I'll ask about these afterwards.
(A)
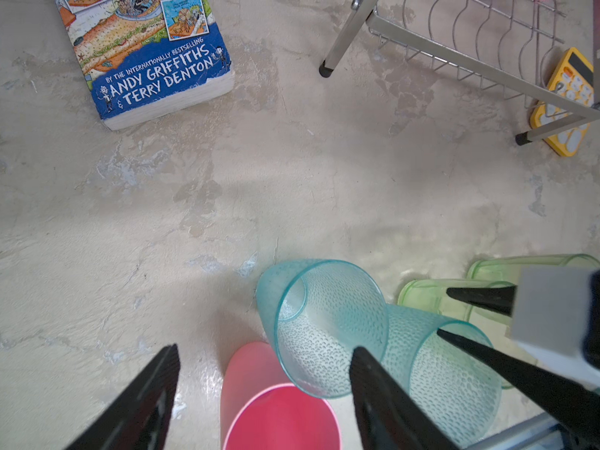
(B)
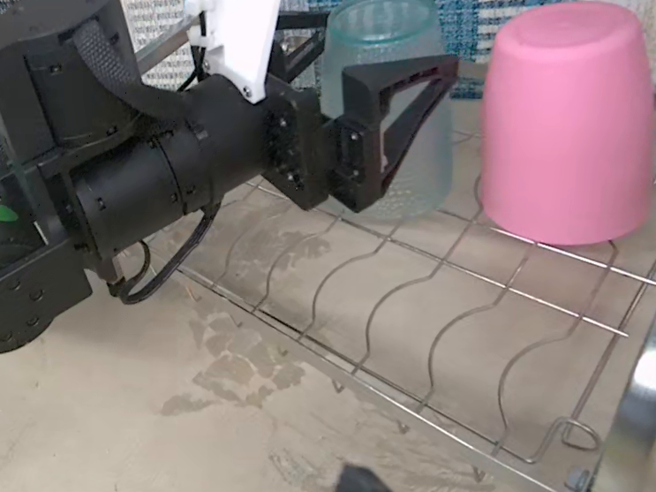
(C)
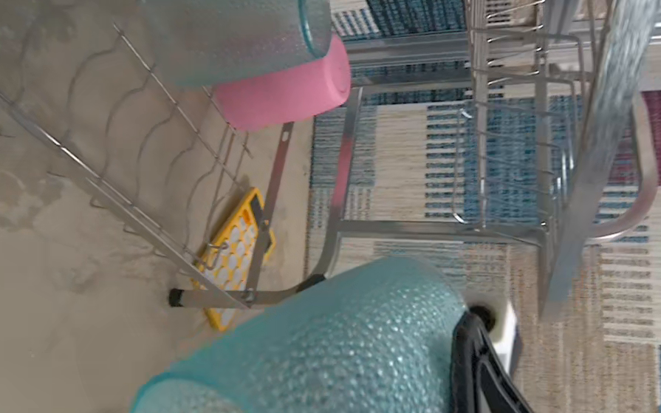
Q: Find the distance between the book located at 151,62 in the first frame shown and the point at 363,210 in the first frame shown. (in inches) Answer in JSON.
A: {"value_in": 10.4}
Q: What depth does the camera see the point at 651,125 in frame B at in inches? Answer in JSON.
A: {"value_in": 14.2}
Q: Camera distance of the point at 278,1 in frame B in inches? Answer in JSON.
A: {"value_in": 11.1}
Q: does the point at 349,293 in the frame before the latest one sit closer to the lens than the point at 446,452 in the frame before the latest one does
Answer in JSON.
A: {"value": false}
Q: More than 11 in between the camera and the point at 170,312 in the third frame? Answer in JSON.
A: {"value": true}
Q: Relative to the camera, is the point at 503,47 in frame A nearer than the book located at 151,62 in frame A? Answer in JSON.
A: {"value": false}
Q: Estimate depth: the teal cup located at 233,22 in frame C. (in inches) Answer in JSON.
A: {"value_in": 13.1}
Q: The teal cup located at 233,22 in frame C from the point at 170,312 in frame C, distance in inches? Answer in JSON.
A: {"value_in": 10.2}
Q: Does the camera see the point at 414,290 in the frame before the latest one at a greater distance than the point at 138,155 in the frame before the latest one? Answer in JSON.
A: {"value": true}
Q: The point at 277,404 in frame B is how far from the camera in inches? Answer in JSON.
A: {"value_in": 15.4}
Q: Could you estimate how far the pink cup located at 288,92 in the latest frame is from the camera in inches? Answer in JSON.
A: {"value_in": 16.5}
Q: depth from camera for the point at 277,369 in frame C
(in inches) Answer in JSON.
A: {"value_in": 4.9}
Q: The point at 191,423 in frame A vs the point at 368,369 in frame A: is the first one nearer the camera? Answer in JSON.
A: {"value": false}
